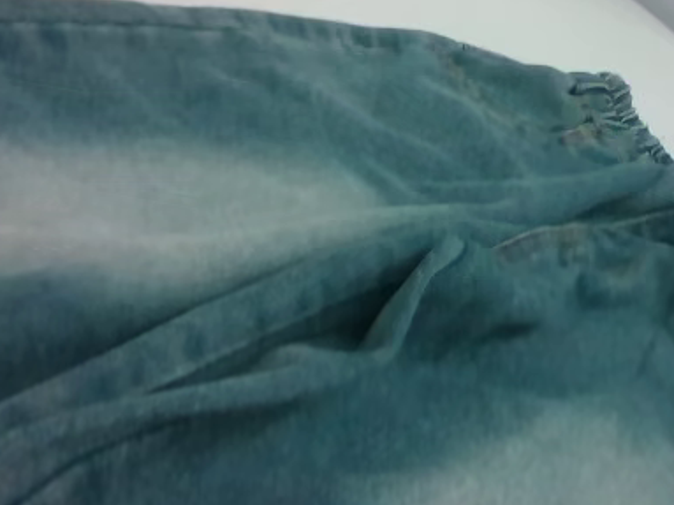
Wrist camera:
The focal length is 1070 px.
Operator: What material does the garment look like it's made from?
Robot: Faded denim
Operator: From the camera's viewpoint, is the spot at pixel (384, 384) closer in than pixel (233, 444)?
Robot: No
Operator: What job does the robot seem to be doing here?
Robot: It seems to be handling or folding a piece of clothing.
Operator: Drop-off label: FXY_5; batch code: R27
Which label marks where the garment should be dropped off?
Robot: FXY_5
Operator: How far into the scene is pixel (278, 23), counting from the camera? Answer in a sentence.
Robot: The estimated depth of pixel (278, 23) from the camera is 47.6 centimeters.
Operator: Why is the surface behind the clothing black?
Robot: The surface behind the clothing is actually white, not black.
